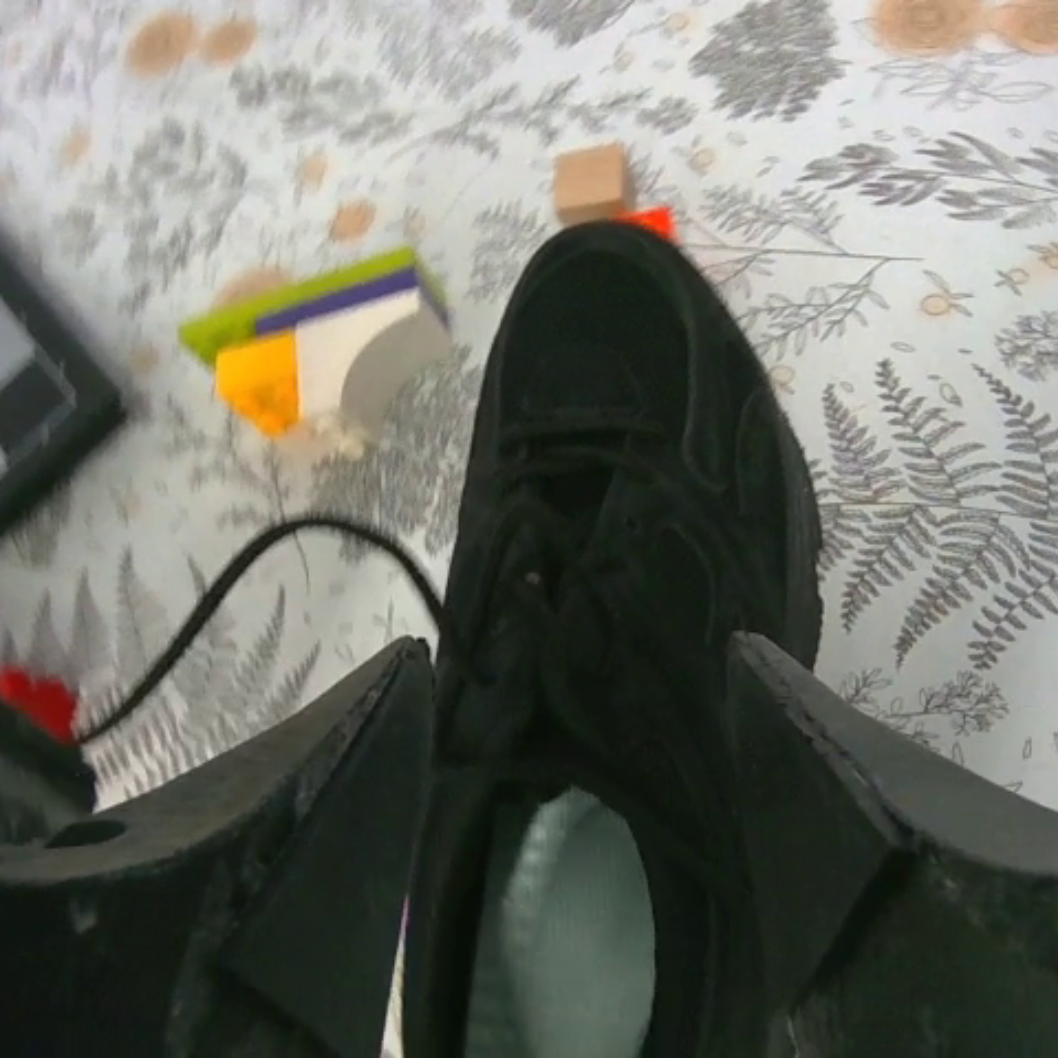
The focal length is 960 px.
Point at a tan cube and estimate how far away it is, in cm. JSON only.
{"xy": [589, 170], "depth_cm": 34.3}
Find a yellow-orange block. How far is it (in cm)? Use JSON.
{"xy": [258, 364], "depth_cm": 34.0}
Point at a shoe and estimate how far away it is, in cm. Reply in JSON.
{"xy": [633, 519], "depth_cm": 23.2}
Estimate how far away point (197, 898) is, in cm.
6.4
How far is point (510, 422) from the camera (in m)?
0.26
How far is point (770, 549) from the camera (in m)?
0.26
